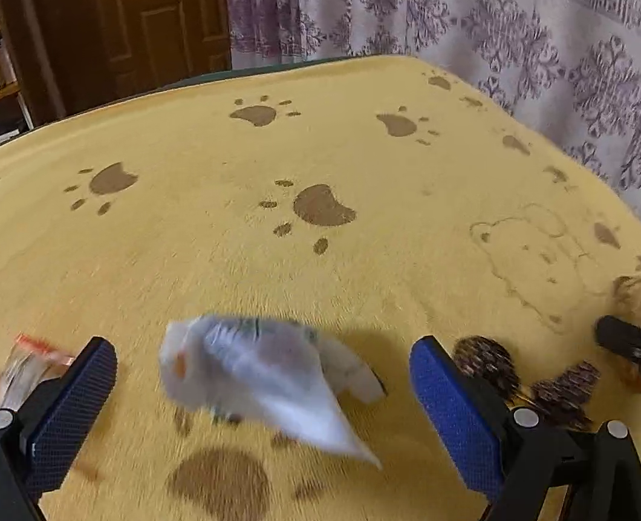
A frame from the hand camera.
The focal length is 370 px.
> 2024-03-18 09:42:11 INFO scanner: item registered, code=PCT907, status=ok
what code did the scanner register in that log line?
PCT907
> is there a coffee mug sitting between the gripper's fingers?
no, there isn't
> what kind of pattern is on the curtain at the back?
floral, plant-like shapes
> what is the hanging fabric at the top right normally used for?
it's a curtain, normally used to cover a window or doorway.
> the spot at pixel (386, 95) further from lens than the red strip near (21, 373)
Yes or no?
Yes.
